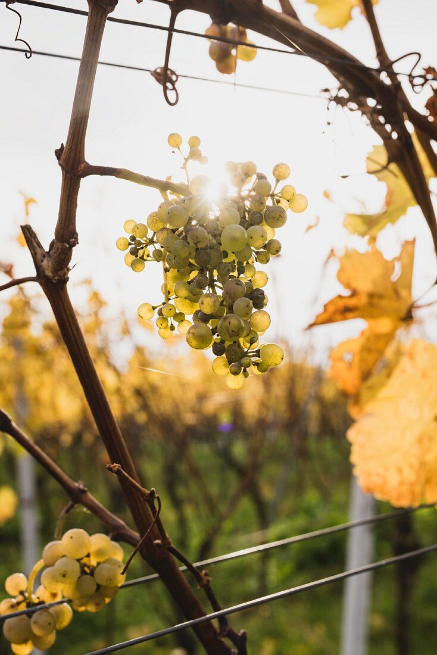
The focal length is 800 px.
Please tell me how long the bunch of green grapes @ (217,263) is.
10.1 centimeters
Out of the yellow autumn leaf @ (369,307) and the bunch of green grapes @ (217,263), which is closer in?
the bunch of green grapes
